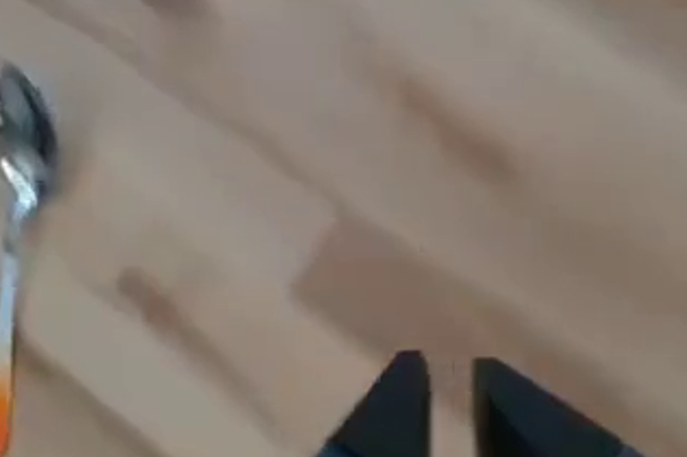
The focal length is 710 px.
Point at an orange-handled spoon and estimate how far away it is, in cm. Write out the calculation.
Location: (20, 118)
Opposite edges: (7, 448), (23, 74)
Size in the image = sqrt((23 - 7)^2 + (448 - 74)^2) = 374 px
Actual size ≈ 16.4 cm
Distance from the camera = focal length * actual size / size in the image = 710 * 16.4 / 374 = 31.1 cm
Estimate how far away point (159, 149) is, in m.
0.273
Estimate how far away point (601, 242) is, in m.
0.226
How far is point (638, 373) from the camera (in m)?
0.227
